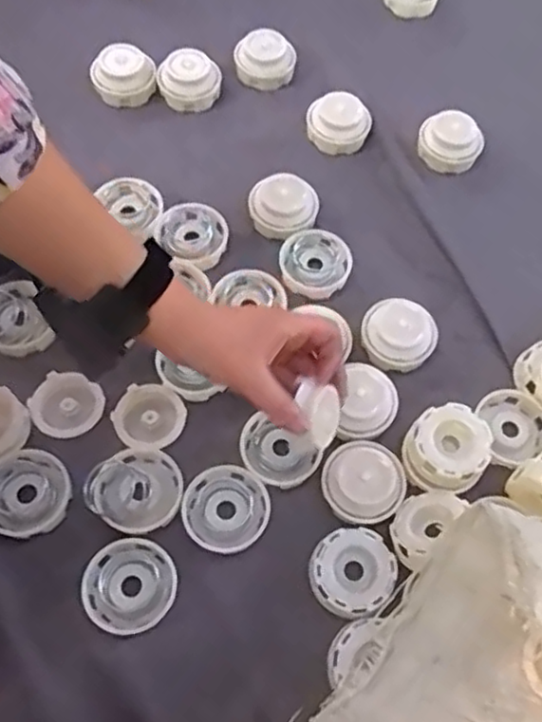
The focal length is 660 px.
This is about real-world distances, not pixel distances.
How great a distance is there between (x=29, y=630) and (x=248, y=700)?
0.155 meters

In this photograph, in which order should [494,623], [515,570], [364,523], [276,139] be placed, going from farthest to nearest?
[276,139] → [364,523] → [494,623] → [515,570]

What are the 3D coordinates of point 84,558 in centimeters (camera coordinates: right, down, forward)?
(-13.1, 13.9, 46.9)

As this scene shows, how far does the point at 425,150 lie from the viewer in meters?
0.633

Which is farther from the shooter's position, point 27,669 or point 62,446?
point 62,446

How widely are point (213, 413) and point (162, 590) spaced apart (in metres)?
0.135

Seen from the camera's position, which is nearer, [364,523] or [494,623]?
[494,623]

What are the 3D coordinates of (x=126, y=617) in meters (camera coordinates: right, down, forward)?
(-0.097, 0.174, 0.451)

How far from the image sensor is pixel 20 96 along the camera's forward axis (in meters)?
0.376

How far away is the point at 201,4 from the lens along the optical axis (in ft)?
2.564

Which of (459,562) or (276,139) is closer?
(459,562)

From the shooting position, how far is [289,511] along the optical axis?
1.614ft

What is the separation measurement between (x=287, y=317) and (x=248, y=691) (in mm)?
253

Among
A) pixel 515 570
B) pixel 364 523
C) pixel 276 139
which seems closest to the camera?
pixel 515 570

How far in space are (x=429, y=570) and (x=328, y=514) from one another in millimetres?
88

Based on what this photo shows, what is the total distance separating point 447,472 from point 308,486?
10.3 centimetres

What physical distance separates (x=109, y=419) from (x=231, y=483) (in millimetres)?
106

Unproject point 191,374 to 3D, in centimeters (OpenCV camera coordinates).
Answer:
(-6.2, 1.1, 52.6)

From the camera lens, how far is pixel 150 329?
42.4cm

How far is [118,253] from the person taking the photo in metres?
0.409

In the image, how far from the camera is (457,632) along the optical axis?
43.5 centimetres

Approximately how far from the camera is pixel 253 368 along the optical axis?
420 millimetres

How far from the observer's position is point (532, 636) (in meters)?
0.418
